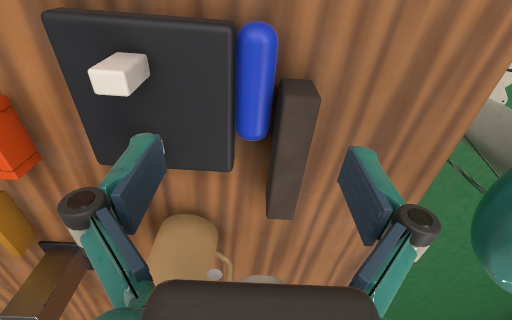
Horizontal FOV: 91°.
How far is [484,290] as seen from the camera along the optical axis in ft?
7.444

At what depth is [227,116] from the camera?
0.286 m

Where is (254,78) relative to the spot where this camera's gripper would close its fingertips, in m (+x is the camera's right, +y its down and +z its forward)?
(-0.001, -0.080, 0.116)

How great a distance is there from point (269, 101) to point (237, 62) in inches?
2.07

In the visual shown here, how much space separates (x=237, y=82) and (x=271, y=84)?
1.40 inches

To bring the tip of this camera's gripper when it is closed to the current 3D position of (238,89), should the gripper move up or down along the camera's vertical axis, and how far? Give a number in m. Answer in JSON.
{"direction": "up", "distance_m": 0.074}

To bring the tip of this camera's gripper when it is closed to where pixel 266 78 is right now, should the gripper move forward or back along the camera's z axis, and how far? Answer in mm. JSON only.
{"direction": "forward", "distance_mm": 118}

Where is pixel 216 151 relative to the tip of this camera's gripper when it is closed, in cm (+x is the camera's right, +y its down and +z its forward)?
(-4.8, -1.0, 17.9)

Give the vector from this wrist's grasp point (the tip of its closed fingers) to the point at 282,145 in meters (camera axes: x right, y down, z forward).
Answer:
(0.031, -0.015, 0.149)

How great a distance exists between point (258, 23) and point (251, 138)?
0.120 metres

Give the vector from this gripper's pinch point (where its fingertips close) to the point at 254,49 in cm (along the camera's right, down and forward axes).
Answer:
(0.0, -10.2, 9.9)

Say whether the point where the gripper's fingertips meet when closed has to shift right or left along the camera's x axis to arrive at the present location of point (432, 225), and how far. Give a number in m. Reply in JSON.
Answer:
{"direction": "right", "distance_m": 0.064}

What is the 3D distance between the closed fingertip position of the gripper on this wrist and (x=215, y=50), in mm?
154

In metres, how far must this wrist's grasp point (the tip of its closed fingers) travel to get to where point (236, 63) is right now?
0.157

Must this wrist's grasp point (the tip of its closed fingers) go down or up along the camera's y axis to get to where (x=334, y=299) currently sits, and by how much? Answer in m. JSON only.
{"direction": "down", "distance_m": 0.020}

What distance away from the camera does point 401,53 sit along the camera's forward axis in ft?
0.907

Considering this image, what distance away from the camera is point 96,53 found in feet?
0.806

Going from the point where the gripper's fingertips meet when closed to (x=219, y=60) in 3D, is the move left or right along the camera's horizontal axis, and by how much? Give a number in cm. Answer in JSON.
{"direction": "left", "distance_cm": 3.5}

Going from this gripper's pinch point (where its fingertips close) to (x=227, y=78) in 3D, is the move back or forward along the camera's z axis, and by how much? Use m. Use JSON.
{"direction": "forward", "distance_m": 0.123}

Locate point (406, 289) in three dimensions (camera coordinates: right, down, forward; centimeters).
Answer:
(135.5, 116.6, 227.0)
